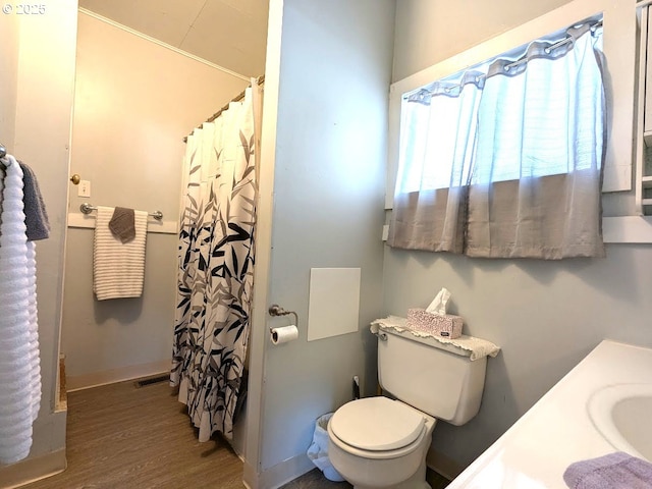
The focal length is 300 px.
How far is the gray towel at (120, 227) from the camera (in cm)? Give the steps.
Edge pixels: (123, 207), (123, 243)
Real span ≈ 26.5 cm
Span in pixels = 243 − 207 = 36 px
Depth = focal length × real span ÷ span in pixels = 300 × 26.5 ÷ 36 = 220.8 cm
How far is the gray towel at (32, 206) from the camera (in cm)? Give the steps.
Edge pixels: (26, 164), (34, 241)
Real span ≈ 20.5 cm
Span in pixels = √((34 − 26)² + (241 − 164)²) = 77 px
Depth = focal length × real span ÷ span in pixels = 300 × 20.5 ÷ 77 = 79.9 cm
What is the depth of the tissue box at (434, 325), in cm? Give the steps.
Edge pixels: (406, 317), (462, 329)
Real span ≈ 26.1 cm
Span in pixels = √((462 − 406)² + (329 − 317)²) = 57 px
Depth = focal length × real span ÷ span in pixels = 300 × 26.1 ÷ 57 = 137.4 cm
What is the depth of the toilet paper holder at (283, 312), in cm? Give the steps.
Edge pixels: (268, 307), (298, 320)
Real span ≈ 14.3 cm
Span in pixels = √((298 − 268)² + (320 − 307)²) = 33 px
Depth = focal length × real span ÷ span in pixels = 300 × 14.3 ÷ 33 = 130.0 cm
